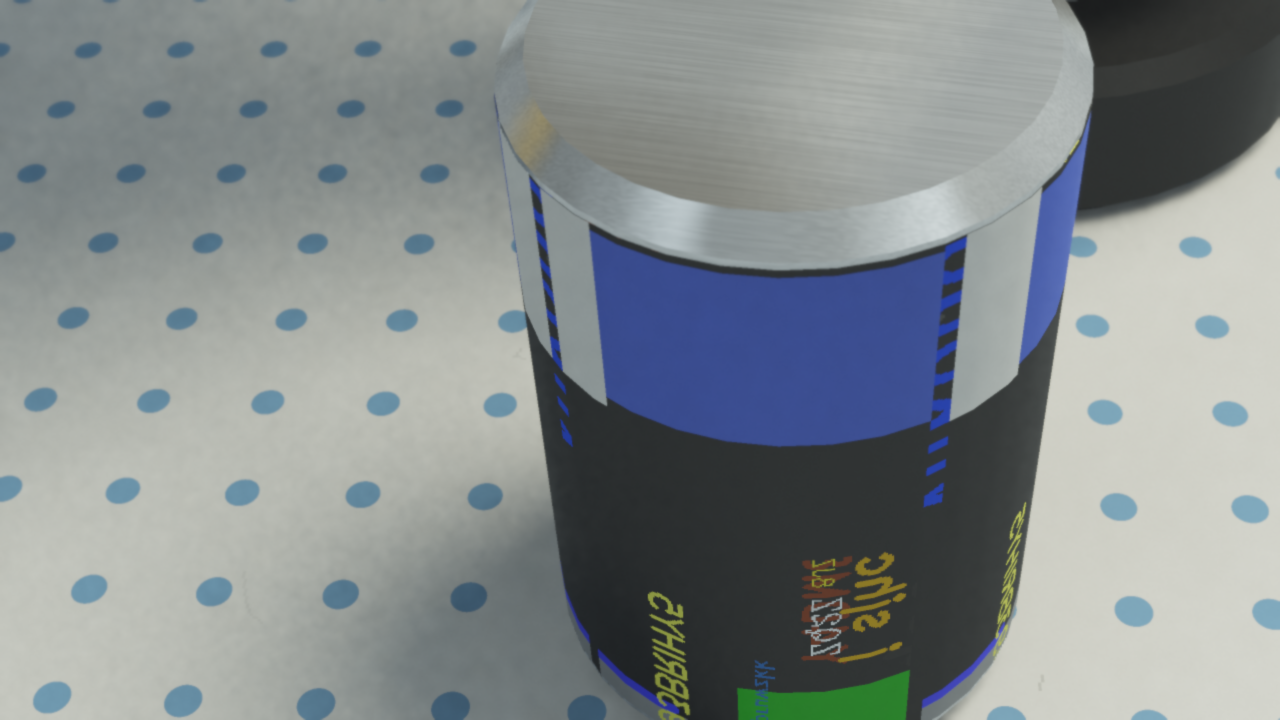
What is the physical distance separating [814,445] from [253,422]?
0.475ft

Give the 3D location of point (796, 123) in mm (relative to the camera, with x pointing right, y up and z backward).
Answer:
(18, 27, -213)

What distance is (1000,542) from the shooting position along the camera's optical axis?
260 mm

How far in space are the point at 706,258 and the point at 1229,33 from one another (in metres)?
0.180

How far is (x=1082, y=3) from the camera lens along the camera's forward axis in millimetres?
352

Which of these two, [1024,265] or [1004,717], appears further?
[1004,717]

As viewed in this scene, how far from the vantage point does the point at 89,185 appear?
38.6 centimetres

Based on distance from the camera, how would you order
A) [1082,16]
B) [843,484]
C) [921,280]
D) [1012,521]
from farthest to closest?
[1082,16], [1012,521], [843,484], [921,280]

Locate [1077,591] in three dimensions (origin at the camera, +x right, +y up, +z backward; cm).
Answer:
(7.1, -3.8, -29.9)

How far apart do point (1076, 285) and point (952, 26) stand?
0.135 meters

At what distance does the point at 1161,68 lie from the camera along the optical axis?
340 millimetres

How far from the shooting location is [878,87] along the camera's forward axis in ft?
0.713

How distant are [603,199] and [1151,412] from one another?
6.00 inches

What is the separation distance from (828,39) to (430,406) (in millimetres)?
136

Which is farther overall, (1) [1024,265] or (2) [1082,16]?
(2) [1082,16]

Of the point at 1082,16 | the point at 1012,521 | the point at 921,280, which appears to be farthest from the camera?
the point at 1082,16

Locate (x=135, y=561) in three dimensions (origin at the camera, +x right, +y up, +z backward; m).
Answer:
(-0.087, -0.035, -0.315)

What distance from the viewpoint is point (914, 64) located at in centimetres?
22.0

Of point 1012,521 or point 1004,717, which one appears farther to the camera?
point 1004,717

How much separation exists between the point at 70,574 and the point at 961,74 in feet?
0.592

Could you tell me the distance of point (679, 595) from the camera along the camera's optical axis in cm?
25.3

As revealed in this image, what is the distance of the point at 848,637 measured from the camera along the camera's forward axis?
0.254m

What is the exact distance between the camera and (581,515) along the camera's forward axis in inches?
10.20
